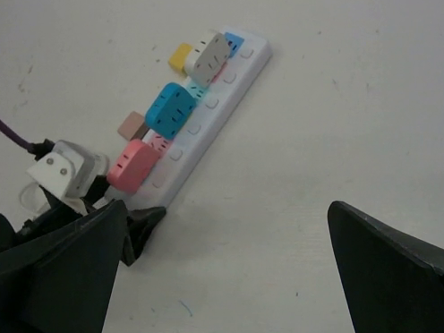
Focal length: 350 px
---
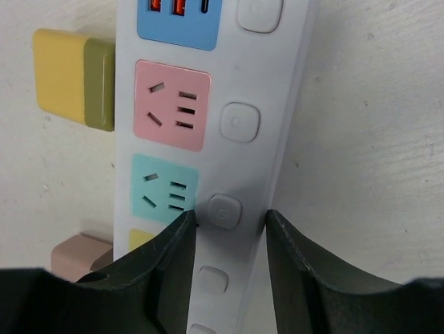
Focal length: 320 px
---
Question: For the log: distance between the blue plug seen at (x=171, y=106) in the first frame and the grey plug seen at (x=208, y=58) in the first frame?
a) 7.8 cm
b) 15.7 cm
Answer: a) 7.8 cm

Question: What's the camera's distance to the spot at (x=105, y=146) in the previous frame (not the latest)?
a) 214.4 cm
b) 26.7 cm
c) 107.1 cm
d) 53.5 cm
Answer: d) 53.5 cm

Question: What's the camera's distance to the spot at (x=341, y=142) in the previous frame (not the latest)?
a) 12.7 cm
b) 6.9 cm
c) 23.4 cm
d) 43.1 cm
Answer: d) 43.1 cm

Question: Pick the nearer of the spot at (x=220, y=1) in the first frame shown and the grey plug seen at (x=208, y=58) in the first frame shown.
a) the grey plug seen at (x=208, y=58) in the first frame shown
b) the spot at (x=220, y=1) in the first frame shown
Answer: a) the grey plug seen at (x=208, y=58) in the first frame shown

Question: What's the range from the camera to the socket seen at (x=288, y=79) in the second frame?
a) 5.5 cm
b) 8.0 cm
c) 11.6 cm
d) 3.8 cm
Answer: c) 11.6 cm

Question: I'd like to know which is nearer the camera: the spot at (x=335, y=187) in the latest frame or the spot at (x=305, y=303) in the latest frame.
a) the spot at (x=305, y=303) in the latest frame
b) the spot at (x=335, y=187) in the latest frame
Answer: a) the spot at (x=305, y=303) in the latest frame

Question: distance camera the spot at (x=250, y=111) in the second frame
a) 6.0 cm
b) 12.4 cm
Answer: b) 12.4 cm

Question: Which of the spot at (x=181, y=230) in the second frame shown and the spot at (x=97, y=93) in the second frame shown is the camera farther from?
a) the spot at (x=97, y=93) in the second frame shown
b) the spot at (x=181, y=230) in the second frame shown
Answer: a) the spot at (x=97, y=93) in the second frame shown

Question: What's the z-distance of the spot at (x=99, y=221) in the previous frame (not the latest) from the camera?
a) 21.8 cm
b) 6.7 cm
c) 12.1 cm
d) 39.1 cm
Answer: c) 12.1 cm

